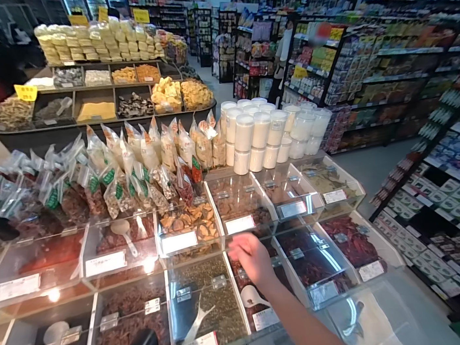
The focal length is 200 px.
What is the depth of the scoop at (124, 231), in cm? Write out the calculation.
Opposite edges: (111, 222), (138, 254)
Real span ≈ 14.0 cm
Span in the image = sqrt((138 - 111)^2 + (254 - 222)^2) = 42 px
Distance from the camera = focal length * real span / span in the image = 200 * 14.0 / 42 = 66.7 cm
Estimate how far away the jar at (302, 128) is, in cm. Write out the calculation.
Opposite edges: (306, 112), (297, 141)
Real span ≈ 12.8 cm
Span in the image = sqrt((306 - 297)^2 + (141 - 112)^2) = 30 px
Distance from the camera = focal length * real span / span in the image = 200 * 12.8 / 30 = 85.3 cm
